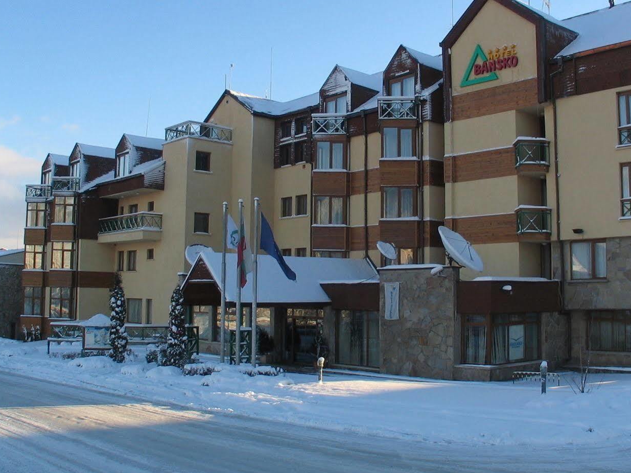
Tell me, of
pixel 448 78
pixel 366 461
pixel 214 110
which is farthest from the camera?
pixel 214 110

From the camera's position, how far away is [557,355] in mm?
26721

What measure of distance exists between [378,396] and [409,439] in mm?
5241

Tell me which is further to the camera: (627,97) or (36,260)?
(36,260)

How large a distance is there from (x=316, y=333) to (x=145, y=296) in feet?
56.8

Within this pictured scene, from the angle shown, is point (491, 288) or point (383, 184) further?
point (383, 184)

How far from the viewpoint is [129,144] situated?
46.1 meters

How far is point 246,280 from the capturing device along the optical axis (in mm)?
26378

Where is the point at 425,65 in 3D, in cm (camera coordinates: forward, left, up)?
(3316, -529, 822)

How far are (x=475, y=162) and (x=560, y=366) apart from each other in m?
8.94

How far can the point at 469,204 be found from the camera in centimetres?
2958

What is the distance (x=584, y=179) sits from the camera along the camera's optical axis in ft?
86.7

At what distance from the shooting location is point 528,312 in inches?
1011

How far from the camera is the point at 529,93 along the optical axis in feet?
90.8

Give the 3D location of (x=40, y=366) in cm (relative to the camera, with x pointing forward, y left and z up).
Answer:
(3164, 1197, -565)

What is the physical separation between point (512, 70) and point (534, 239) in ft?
23.1

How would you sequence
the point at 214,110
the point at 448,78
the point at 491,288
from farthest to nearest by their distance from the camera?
the point at 214,110 → the point at 448,78 → the point at 491,288

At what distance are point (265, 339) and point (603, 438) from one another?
18.8 metres

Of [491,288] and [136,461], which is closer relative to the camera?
[136,461]

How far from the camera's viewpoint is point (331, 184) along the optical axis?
3588cm

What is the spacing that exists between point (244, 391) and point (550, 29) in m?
18.4

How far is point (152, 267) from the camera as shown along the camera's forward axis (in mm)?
43715

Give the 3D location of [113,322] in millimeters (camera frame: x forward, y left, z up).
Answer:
(31404, 8775, -3714)
